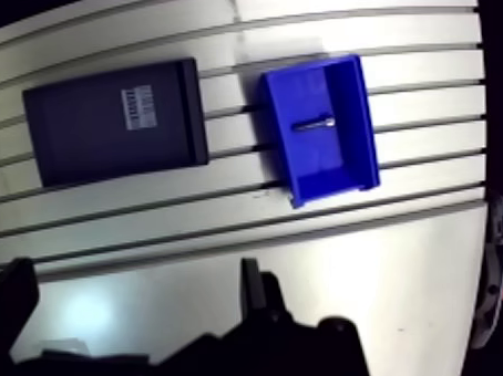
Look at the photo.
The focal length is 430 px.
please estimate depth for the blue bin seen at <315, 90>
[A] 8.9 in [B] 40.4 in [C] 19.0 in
[C] 19.0 in

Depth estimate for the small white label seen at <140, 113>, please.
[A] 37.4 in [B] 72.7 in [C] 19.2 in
[C] 19.2 in

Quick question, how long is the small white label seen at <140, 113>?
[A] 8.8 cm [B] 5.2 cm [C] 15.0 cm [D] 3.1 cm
[B] 5.2 cm

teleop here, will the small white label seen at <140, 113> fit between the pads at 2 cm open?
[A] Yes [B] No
[B] No

